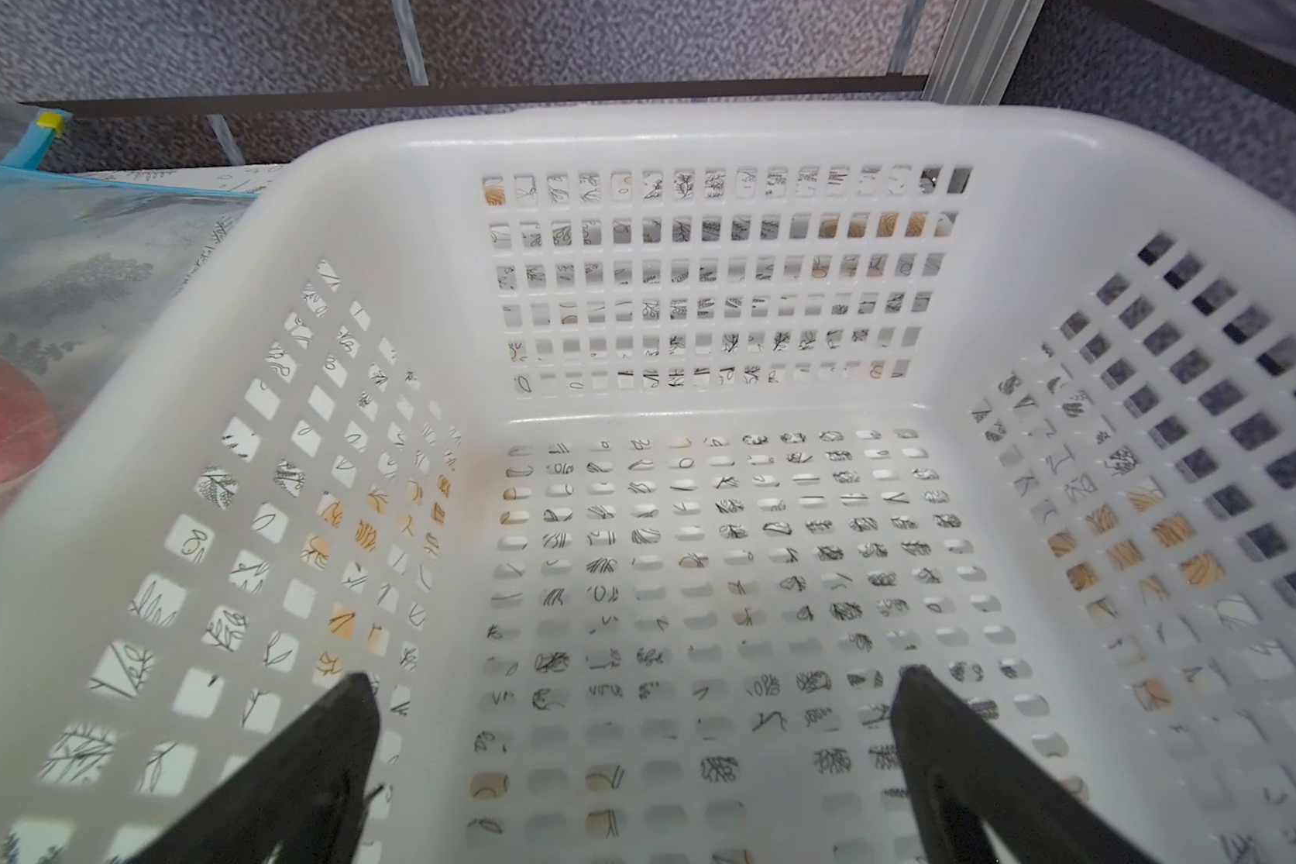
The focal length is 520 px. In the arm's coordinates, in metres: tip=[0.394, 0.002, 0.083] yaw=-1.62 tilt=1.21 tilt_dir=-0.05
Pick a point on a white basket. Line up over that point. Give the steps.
White basket: pixel (682, 142)
Going straight down, the gripper lands at: (633, 789)
Gap right in the picture ~ 0.016 m
Gap up in the picture ~ 0.154 m
Picture right, in the arm's axes = (cos(yaw), sin(yaw)) = (cos(-1.62), sin(-1.62)) = (-0.049, -0.999)
Picture up, in the arm's axes = (-sin(yaw), cos(yaw)) = (0.999, -0.049)
Move = gap right * picture right + gap up * picture up = 0.016 * (-0.049, -0.999) + 0.154 * (0.999, -0.049) = (0.153, -0.024) m
Goal = tip + move = (0.394, 0.002) + (0.153, -0.024) = (0.547, -0.022) m
Distance to move = sqrt(0.153**2 + (-0.024)**2) = 0.155 m
Lined up to begin with (within 0.02 m)? 0.155 >= 0.02, so no
